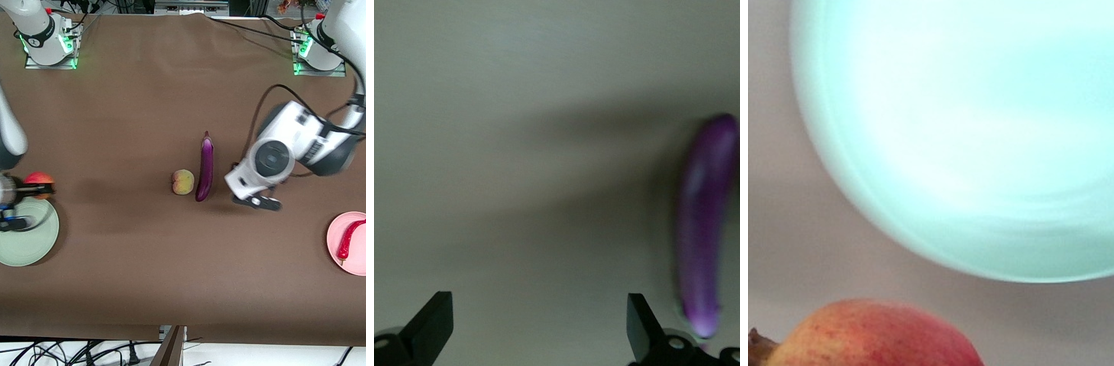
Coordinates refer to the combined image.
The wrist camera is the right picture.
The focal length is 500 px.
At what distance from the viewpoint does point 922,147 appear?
10.37 inches

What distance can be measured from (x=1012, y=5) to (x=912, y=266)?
154 mm

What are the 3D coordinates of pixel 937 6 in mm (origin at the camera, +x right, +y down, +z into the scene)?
(3, -84, 240)

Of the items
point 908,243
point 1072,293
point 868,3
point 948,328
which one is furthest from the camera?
point 1072,293

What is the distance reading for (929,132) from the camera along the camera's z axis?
0.857 ft

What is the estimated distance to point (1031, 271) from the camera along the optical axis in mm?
271

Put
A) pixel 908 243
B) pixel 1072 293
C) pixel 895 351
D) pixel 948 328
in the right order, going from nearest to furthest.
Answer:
1. pixel 895 351
2. pixel 948 328
3. pixel 908 243
4. pixel 1072 293

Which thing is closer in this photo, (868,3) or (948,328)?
(948,328)

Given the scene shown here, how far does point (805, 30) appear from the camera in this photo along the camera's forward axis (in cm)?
24.9

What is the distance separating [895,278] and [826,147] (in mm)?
90

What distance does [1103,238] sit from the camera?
0.27m

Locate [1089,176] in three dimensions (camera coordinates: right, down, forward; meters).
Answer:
(0.083, -0.003, 0.266)

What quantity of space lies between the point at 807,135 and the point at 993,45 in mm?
108

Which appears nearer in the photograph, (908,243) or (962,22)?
(962,22)

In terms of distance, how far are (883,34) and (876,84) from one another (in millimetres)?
25

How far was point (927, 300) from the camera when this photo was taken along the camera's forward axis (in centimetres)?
30.4

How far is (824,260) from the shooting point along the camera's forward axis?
298mm

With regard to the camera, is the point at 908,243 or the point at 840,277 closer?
the point at 908,243

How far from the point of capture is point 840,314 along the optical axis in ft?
0.49

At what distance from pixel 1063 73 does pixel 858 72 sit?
0.10 meters

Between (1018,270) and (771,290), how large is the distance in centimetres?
15.6

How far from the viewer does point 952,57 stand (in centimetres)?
24.8

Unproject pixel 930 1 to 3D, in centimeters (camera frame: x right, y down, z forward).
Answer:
(-0.1, -8.6, 23.9)
